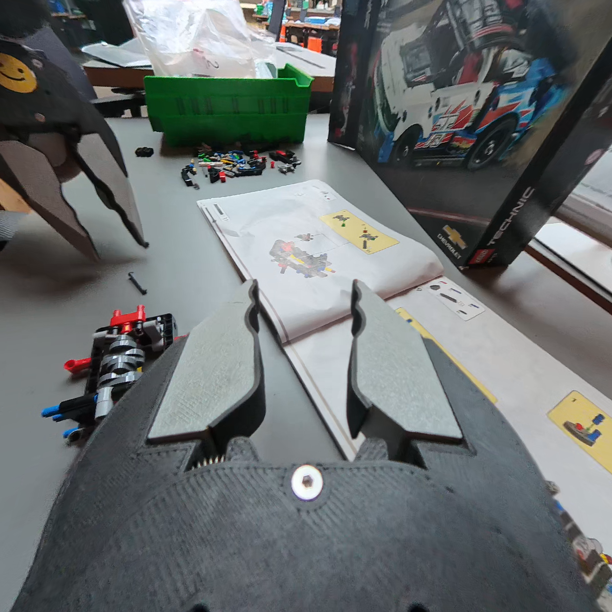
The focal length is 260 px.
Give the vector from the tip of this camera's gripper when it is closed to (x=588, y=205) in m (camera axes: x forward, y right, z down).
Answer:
(0.083, 0.260, -0.078)

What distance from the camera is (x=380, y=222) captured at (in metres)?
0.344

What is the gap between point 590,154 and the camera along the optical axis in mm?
207

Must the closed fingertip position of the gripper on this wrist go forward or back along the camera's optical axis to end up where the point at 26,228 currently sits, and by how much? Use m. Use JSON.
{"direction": "forward", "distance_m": 0.147}

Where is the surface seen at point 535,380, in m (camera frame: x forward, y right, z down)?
(0.197, 0.176, 0.057)

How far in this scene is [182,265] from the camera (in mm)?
271

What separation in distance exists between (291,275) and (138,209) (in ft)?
0.800

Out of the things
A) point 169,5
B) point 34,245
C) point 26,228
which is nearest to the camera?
point 34,245

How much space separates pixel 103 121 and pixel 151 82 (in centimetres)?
25.6

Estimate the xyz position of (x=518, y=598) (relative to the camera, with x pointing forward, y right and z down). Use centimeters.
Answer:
(3.7, 3.1, 4.3)

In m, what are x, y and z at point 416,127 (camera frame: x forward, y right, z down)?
(0.339, 0.146, -0.235)

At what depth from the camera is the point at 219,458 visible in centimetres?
6.7

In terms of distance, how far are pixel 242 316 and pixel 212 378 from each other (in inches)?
1.23

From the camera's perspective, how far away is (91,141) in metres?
0.233

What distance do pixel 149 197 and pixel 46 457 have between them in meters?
0.327

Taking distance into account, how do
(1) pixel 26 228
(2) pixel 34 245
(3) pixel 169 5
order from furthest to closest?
1. (3) pixel 169 5
2. (1) pixel 26 228
3. (2) pixel 34 245

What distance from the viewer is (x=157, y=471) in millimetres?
55

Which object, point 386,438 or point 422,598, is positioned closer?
point 422,598

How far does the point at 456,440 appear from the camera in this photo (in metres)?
0.061

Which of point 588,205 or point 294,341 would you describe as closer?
point 294,341

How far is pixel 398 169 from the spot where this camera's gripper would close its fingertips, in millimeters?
331

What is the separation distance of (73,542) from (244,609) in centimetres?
3.3

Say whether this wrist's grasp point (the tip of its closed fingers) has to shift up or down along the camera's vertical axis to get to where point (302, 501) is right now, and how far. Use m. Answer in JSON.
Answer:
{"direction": "down", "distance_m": 0.050}

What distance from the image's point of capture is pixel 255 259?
0.879 feet

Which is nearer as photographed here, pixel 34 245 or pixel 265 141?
pixel 34 245

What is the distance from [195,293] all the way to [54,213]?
12.9 centimetres

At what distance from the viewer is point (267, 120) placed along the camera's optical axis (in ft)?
1.612
